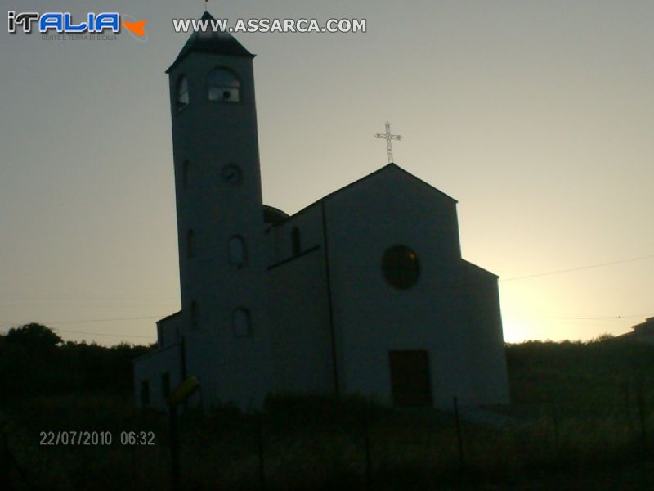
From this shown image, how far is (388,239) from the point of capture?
32.7 metres

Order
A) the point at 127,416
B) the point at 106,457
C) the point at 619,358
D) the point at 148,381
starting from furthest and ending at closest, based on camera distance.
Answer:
1. the point at 619,358
2. the point at 148,381
3. the point at 127,416
4. the point at 106,457

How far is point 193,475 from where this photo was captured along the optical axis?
1614 cm

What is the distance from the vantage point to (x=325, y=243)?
32.0 metres

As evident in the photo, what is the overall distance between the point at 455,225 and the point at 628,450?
15546mm

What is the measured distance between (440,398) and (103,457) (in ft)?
55.2

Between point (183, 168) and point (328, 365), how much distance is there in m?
8.21

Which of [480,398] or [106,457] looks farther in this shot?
[480,398]

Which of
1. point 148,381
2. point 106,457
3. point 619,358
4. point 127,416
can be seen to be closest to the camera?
point 106,457

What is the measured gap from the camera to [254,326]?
3094 cm

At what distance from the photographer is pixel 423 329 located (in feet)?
107

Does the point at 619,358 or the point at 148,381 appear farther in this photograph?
the point at 619,358

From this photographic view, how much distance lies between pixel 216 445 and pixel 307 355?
35.1 feet

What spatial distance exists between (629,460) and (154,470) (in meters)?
9.42

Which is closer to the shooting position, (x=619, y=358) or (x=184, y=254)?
(x=184, y=254)

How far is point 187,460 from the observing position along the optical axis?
56.9 feet

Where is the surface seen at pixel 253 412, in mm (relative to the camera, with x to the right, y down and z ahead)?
(-2302, 5260, 29984)

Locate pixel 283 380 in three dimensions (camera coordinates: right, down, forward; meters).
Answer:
(-1.44, 4.44, 31.44)

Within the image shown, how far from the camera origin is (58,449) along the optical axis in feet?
63.6

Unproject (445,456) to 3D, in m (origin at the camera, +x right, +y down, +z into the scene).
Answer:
(2.26, 4.00, 18.09)

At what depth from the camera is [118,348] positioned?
60219 millimetres

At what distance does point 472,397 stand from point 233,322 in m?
8.73

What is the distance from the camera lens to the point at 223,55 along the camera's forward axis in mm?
32062
